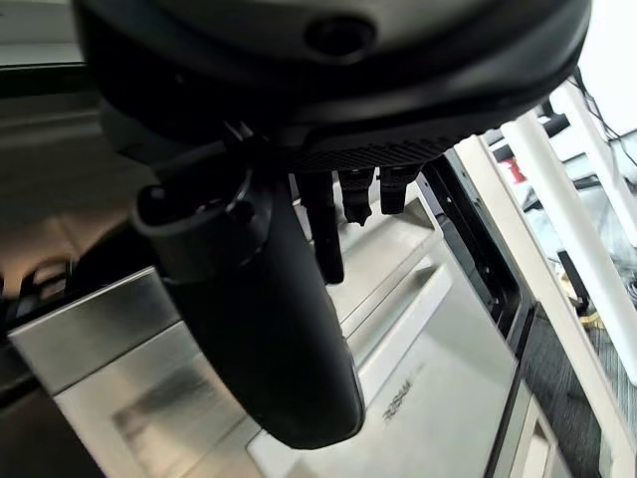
Work out how far the point at <161, 396> is from the camera's viewpoint. Round it. 13cm
Any idea how far the point at <180, 245> is from the point at <74, 154>? Round it. 12cm
The point at <330, 366> — depth? Round it. 9cm
Need to know if the point at <74, 154> is further from the camera than the point at <180, 245>. (yes/no) Yes
